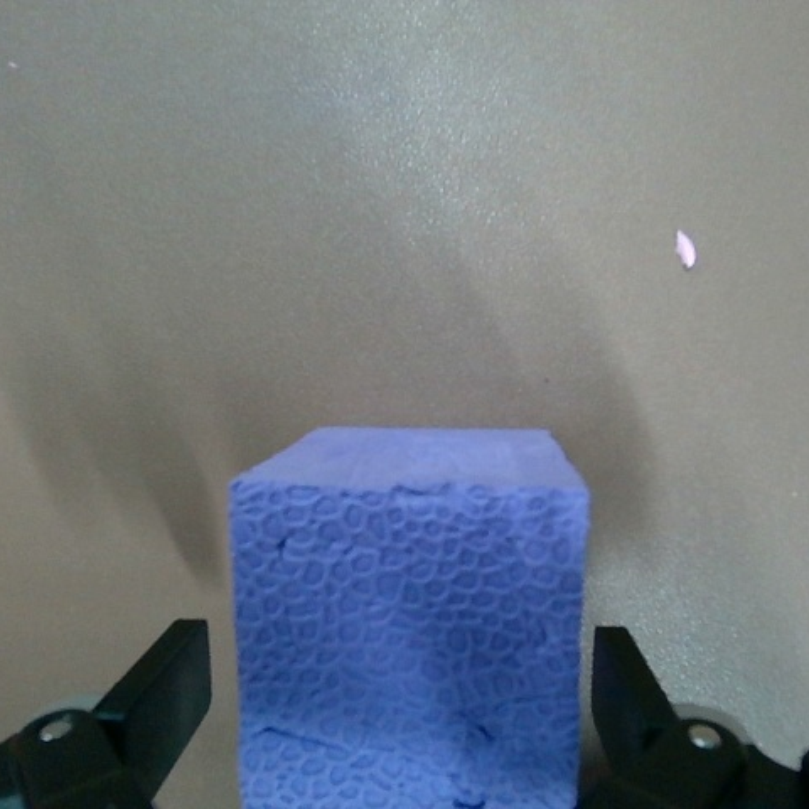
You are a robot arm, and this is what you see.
gap fingertips the purple block at 410,616 (cm):
6.3
